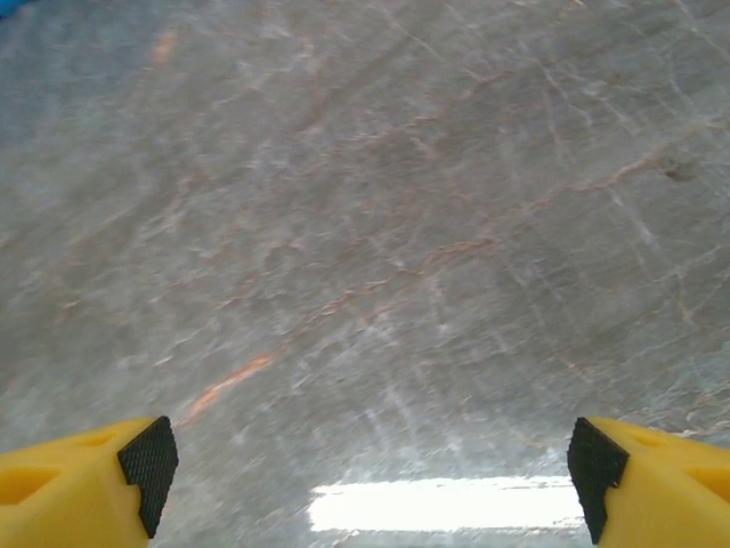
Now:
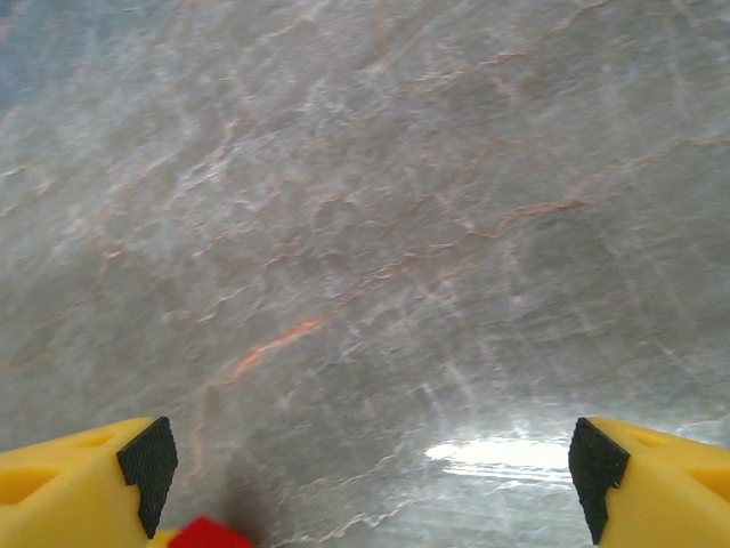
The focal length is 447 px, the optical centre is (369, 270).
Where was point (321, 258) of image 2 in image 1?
[270, 299]
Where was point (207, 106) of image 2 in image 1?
[163, 164]
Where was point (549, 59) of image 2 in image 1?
[456, 123]
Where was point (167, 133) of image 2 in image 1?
[125, 188]
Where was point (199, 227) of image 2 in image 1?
[155, 275]
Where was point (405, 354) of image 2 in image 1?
[349, 383]
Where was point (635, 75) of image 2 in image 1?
[525, 135]
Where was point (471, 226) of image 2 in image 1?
[401, 264]
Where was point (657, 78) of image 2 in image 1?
[542, 137]
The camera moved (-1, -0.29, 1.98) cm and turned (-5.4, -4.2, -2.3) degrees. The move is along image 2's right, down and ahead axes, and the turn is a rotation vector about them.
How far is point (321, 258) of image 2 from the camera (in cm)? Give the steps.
In image 1: (270, 299)
Lens distortion: small
With the camera's turn undone = (270, 299) rotated by (5.4, 4.2, 2.3) degrees = (304, 253)
Shift in x = 304 - 321 = -17 px
Pixels from centre = 304 - 369 = -65 px
Depth = (focal length · move right - pixels from centre · move ahead) / shift = (447 · (-1) - (-65) · 1.98) / (-17) = (-447 - (-128.7)) / (-17) = -318.3 / (-17) = 18.7 cm
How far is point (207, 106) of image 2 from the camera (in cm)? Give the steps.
In image 1: (163, 164)
Lens distortion: small
With the camera's turn undone = (163, 164) rotated by (5.4, 4.2, 2.3) degrees = (202, 115)
Shift in y = 115 - 106 = 9 px, too small to triangulate
Depth ≈ 20.8 cm
